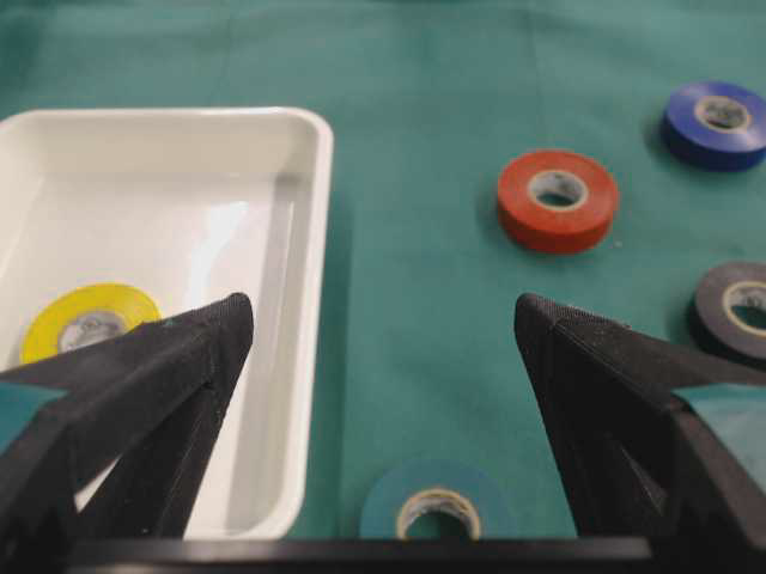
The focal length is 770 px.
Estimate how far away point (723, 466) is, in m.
0.089
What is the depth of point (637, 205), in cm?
50.1
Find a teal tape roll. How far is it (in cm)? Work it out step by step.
Location: (421, 487)
Opposite edges: (366, 500), (501, 498)
Size in pixels = √((501 - 366)² + (500 - 498)²) = 135 px
Real size ≈ 6.3 cm
Depth = focal length × real size / size in pixels = 770 × 6.3 / 135 = 35.9 cm
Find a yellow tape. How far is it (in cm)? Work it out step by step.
Location: (93, 313)
Opposite edges: (26, 335), (146, 295)
Size in pixels = √((146 - 26)² + (335 - 295)²) = 126 px
Real size ≈ 6.7 cm
Depth = focal length × real size / size in pixels = 770 × 6.7 / 126 = 40.9 cm
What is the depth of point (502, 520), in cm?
35.4
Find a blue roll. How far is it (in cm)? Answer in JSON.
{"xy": [713, 120], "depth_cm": 54.6}
